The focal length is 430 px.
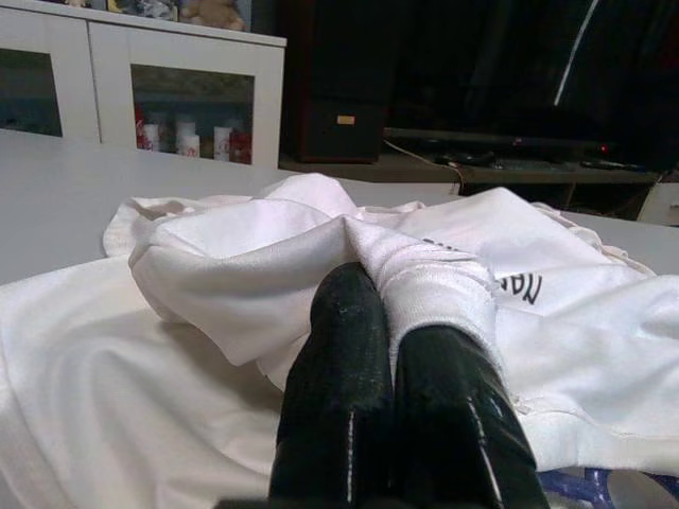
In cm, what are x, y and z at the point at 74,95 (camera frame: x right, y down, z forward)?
(-48.8, -29.4, 77.3)

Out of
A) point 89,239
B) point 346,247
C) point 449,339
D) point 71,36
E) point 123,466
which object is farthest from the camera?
point 71,36

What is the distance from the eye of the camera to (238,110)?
948 mm

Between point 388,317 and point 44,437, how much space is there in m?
0.147

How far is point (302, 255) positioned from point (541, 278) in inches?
6.31

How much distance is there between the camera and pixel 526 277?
0.715ft

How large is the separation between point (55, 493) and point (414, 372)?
0.140 metres

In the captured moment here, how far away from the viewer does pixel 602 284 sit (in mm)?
229

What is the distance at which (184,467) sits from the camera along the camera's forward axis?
140 mm

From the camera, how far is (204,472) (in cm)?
13.9

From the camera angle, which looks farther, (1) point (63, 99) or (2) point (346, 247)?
(1) point (63, 99)

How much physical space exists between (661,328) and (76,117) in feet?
3.009

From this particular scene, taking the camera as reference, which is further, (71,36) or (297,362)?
(71,36)

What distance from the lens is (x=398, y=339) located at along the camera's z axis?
67 mm

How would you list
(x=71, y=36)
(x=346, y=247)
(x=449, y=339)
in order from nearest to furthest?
(x=449, y=339)
(x=346, y=247)
(x=71, y=36)

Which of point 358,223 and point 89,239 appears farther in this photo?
point 89,239

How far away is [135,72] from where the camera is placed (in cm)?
81.5

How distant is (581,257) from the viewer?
0.246m

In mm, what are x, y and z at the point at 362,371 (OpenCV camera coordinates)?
(3, 16, 60)

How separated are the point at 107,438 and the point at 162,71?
0.850 meters

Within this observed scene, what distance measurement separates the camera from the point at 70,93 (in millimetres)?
769

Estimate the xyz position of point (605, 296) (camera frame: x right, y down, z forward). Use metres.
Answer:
(0.132, 0.019, 0.217)

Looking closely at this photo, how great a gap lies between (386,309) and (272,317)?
0.164 feet
